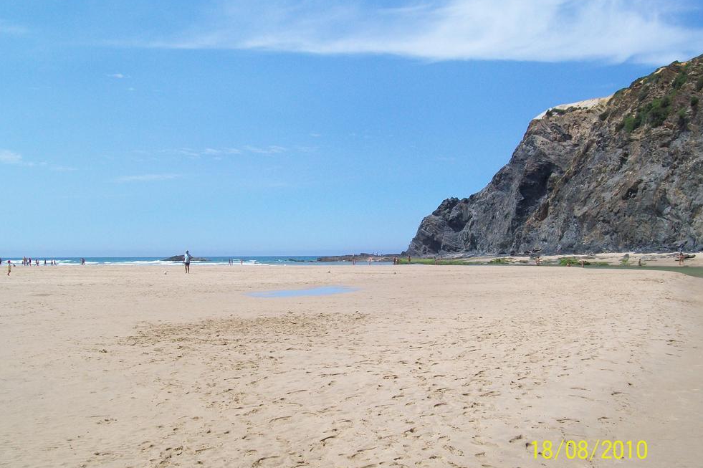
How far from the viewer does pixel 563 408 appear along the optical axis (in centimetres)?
509

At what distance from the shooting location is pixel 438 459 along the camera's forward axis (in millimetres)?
3996

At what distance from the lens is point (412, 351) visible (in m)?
7.92

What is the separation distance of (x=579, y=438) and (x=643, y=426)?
80cm

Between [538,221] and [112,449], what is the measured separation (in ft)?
228

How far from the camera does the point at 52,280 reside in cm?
2662

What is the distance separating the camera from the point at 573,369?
6526 mm

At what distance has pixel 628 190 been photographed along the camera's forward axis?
50.9 meters

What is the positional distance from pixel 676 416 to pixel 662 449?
3.30 ft

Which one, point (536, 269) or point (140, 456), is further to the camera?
point (536, 269)

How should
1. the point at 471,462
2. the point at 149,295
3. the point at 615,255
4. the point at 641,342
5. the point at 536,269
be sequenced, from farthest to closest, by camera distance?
the point at 615,255 → the point at 536,269 → the point at 149,295 → the point at 641,342 → the point at 471,462

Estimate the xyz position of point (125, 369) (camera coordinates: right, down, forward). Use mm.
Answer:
(-3411, 2043, 7017)

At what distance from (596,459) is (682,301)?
43.7ft

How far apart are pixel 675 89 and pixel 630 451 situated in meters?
63.1

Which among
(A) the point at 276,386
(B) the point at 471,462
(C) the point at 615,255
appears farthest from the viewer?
(C) the point at 615,255

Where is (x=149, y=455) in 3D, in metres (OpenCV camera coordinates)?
(-1.82, 1.99, 4.19)

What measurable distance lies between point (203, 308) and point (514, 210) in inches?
2704

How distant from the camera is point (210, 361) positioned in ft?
24.7

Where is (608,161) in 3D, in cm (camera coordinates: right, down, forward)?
(3126, -878, 5630)

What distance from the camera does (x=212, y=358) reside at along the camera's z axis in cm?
772

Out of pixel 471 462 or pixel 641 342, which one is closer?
pixel 471 462

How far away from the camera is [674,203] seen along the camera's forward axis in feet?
150

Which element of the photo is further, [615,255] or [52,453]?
[615,255]
